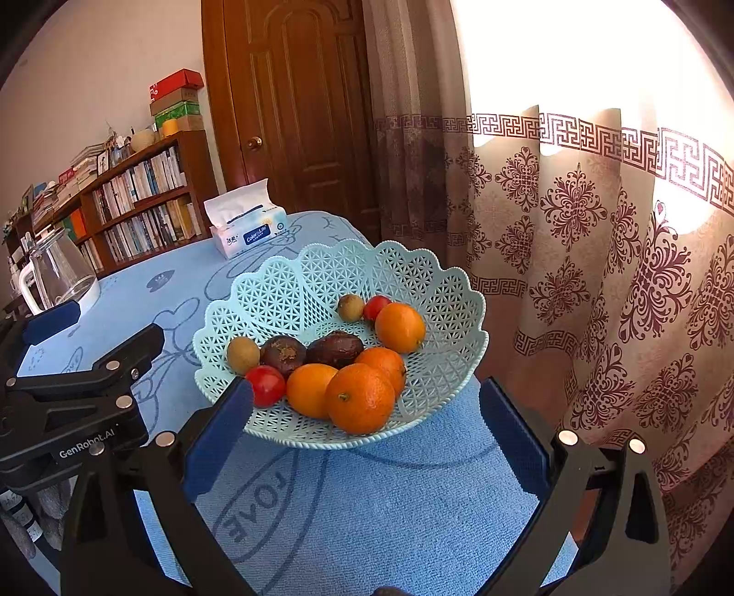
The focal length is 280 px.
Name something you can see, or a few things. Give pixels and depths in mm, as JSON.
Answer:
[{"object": "pale green lattice fruit basket", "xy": [413, 275], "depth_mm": 264}, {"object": "curtain", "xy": [597, 229], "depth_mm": 340}]

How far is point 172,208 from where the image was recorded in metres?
1.09

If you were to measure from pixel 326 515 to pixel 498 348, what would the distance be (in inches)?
29.43

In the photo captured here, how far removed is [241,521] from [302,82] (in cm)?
147.3

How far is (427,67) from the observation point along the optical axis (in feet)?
2.15

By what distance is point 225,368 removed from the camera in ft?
0.61

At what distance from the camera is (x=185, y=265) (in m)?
0.45

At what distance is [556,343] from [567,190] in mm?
322

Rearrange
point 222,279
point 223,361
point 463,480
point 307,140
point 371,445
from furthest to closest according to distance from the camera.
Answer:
point 307,140, point 222,279, point 223,361, point 371,445, point 463,480

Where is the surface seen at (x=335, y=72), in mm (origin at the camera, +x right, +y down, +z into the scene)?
(-136, -1065, 994)

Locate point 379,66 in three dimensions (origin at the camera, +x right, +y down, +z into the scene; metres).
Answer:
(0.052, -0.825, 0.742)

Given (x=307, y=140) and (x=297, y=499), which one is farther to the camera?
(x=307, y=140)

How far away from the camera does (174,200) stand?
106.7 centimetres

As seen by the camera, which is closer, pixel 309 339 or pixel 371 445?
pixel 371 445

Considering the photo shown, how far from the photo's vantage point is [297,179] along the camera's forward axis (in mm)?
1273

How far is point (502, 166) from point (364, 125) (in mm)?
892

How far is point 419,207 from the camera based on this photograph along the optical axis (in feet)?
3.07

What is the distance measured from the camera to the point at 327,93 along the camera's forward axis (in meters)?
1.05
